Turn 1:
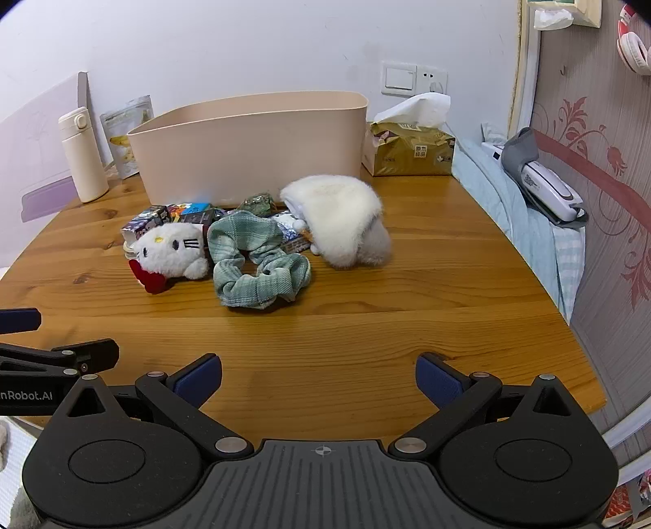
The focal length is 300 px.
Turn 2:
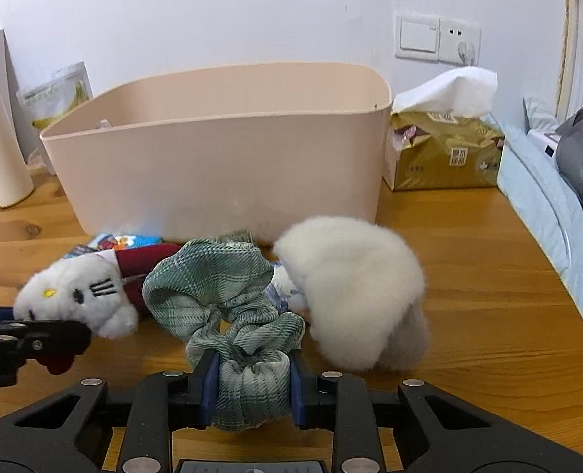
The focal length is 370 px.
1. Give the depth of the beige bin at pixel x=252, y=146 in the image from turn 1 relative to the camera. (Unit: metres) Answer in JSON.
{"answer_m": 0.281}
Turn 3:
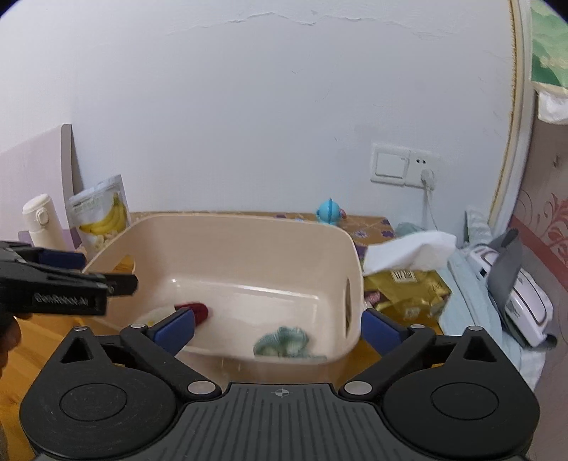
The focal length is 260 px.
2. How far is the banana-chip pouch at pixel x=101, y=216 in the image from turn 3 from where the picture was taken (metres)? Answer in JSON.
{"answer_m": 0.419}
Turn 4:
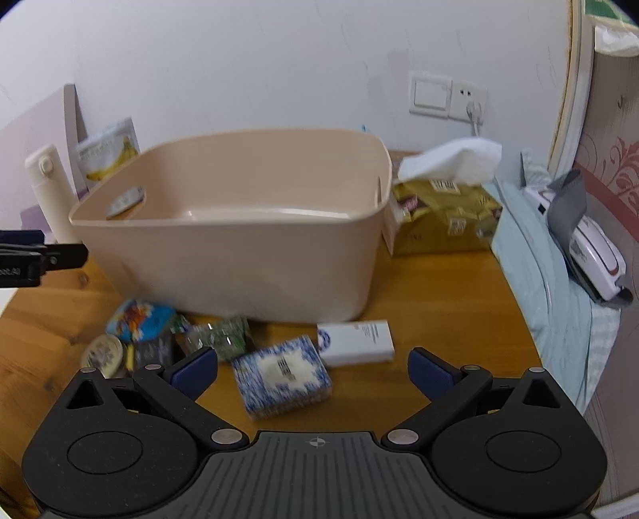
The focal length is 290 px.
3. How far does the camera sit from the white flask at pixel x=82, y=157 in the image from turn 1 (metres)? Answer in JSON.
{"answer_m": 0.375}
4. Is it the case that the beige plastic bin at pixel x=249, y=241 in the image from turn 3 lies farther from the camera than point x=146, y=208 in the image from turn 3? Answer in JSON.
{"answer": false}
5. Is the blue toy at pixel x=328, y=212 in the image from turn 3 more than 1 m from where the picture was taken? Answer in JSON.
{"answer": false}
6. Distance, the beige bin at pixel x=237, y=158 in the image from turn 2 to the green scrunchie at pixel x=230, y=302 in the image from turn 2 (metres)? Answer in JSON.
{"answer_m": 0.124}
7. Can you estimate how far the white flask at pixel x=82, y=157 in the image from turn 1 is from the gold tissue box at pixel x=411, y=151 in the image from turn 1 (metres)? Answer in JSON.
{"answer_m": 0.551}
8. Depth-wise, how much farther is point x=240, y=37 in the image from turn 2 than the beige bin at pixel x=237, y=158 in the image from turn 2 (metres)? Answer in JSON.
{"answer_m": 0.360}
